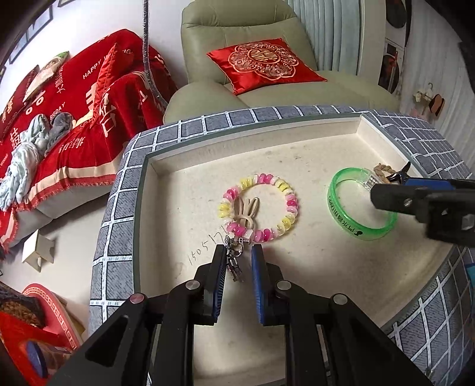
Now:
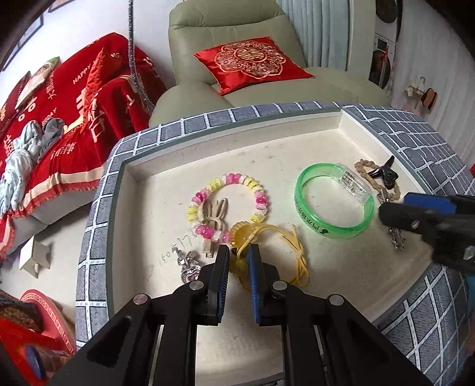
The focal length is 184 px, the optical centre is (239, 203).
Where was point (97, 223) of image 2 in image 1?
[115, 218]
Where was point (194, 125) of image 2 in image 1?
[216, 123]
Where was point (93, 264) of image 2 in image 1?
[111, 261]
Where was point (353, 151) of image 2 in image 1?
[373, 156]
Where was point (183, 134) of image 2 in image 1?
[205, 131]
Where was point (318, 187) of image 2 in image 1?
[343, 189]
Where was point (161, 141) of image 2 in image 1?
[182, 137]
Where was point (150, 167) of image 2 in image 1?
[174, 162]
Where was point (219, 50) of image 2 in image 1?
[232, 50]
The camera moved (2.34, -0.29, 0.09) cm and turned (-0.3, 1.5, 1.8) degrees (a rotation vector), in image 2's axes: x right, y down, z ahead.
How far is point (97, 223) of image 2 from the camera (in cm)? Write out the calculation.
Match in image 1: (115, 218)
Lens distortion: too large to triangulate
Estimated depth ≈ 16.2 cm
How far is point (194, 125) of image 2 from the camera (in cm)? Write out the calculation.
Match in image 1: (216, 123)
Lens distortion: too large to triangulate
Estimated depth ≈ 26.2 cm
